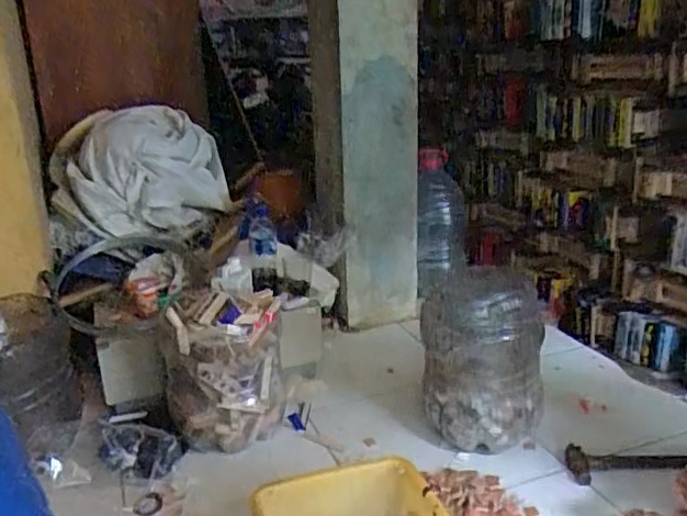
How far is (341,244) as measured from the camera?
1.704 meters

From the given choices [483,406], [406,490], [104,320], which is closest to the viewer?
[406,490]

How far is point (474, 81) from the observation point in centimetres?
246.2

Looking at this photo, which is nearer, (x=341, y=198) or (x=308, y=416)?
(x=308, y=416)

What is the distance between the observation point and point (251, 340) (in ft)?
3.951

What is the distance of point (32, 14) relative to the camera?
1.715 m

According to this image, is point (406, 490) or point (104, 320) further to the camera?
point (104, 320)

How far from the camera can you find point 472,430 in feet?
3.897

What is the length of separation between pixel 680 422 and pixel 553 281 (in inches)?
31.98

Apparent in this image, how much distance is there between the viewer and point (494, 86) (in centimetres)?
241.1

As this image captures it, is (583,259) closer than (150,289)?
No

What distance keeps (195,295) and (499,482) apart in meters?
0.704

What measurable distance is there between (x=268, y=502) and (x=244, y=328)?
12.42 inches

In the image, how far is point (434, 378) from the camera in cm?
122.7

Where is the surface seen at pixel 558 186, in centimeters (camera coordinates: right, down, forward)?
(71.3, -23.9, 211.6)

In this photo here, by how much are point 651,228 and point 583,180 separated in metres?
0.257

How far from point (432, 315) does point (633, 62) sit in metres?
1.069

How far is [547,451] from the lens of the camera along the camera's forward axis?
123.8 centimetres

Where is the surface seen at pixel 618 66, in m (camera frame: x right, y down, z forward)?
(0.772, -0.537, 1.787)

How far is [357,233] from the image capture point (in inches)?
66.36

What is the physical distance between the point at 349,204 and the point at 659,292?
893 millimetres

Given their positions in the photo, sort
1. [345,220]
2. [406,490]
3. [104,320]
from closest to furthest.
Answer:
[406,490]
[104,320]
[345,220]

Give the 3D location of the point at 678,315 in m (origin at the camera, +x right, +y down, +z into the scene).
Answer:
(0.908, 0.156, 1.724)
